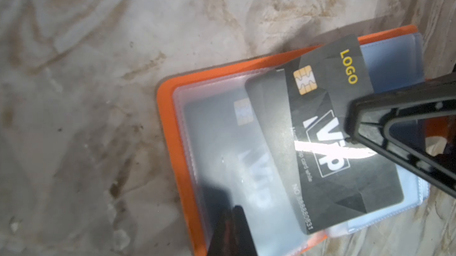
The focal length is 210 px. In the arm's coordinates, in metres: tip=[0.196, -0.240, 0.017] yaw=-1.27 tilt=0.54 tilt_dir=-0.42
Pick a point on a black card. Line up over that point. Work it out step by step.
Black card: pixel (227, 162)
Where the gripper would land: (220, 209)
Error right in the image: about 0.002 m
Error up in the image: about 0.023 m
Image right, in the arm's axes = (cos(yaw), sin(yaw)) = (cos(-1.27), sin(-1.27)) = (0.296, -0.955)
Image up, in the arm's axes = (-sin(yaw), cos(yaw)) = (0.955, 0.296)
Move = error right * image right + error up * image up = 0.002 * (0.296, -0.955) + 0.023 * (0.955, 0.296) = (0.023, 0.005) m
New position = tip + move = (0.196, -0.240) + (0.023, 0.005) = (0.219, -0.235) m
Length of the move = sqrt(0.023^2 + 0.005^2) = 0.024 m
Lined up before moving (within 0.02 m)? 0.024 >= 0.02, so no
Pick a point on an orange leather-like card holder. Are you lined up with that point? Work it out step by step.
Orange leather-like card holder: pixel (174, 162)
Where the gripper would land: (220, 209)
Error right in the image: about -0.021 m
Error up in the image: about 0.025 m
Image right, in the arm's axes = (cos(yaw), sin(yaw)) = (cos(-1.27), sin(-1.27)) = (0.296, -0.955)
Image up, in the arm's axes = (-sin(yaw), cos(yaw)) = (0.955, 0.296)
Move = error right * image right + error up * image up = -0.021 * (0.296, -0.955) + 0.025 * (0.955, 0.296) = (0.018, 0.027) m
New position = tip + move = (0.196, -0.240) + (0.018, 0.027) = (0.214, -0.213) m
Length of the move = sqrt(0.018^2 + 0.027^2) = 0.032 m
Lined up (within 0.02 m)? 0.032 >= 0.02, so no
